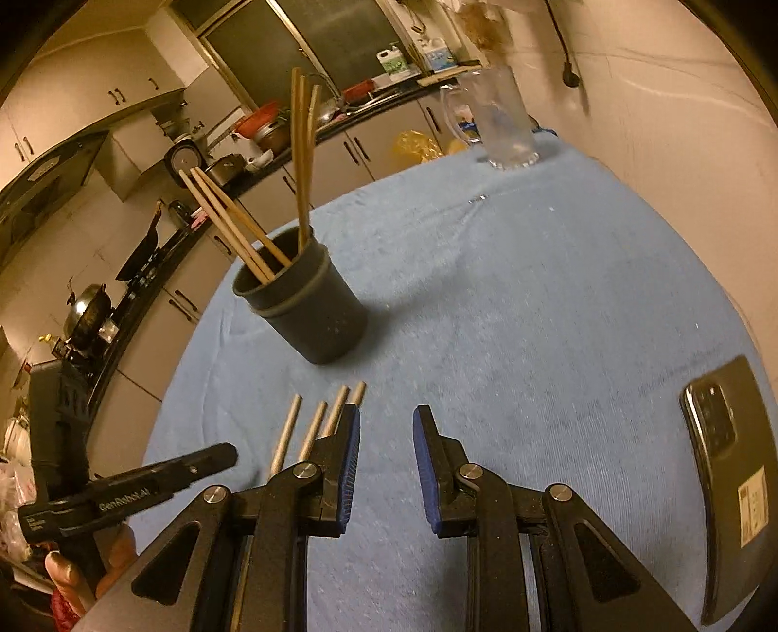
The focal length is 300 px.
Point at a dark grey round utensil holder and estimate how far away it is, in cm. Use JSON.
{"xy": [309, 304], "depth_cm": 21.8}
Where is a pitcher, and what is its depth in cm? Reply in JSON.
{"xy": [490, 93], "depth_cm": 26.7}
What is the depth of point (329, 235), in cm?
43.6
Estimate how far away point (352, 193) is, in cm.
51.6
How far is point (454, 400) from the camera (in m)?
0.189
